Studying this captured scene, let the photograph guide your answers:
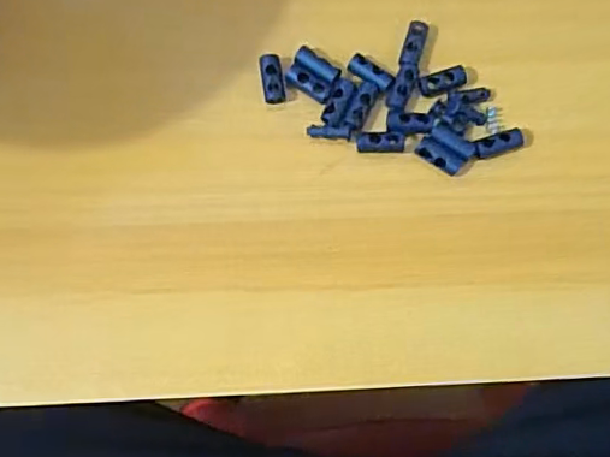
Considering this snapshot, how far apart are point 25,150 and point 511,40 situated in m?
0.196

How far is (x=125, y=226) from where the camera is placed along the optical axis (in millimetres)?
260

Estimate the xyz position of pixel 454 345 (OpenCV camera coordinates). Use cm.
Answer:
(5.5, 4.3, 24.8)

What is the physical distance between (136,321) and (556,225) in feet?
0.533

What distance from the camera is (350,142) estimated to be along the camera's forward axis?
262 millimetres

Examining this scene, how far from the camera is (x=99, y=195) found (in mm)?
264

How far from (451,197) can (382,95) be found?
0.157ft

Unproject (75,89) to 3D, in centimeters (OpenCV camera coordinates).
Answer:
(-8.9, -5.4, 27.4)

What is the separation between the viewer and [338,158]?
262mm

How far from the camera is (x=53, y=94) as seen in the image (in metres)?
0.274

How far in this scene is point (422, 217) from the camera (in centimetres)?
25.6

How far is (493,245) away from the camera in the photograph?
25.5cm

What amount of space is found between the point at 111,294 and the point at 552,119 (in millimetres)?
182

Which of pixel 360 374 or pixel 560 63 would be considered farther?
pixel 560 63

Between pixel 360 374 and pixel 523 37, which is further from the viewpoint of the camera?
pixel 523 37

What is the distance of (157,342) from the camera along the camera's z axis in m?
0.251

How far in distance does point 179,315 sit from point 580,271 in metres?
0.152

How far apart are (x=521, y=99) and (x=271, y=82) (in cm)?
9.9

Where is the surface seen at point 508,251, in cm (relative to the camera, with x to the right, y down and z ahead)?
(7.8, 0.9, 25.5)

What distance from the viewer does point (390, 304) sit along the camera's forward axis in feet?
0.822
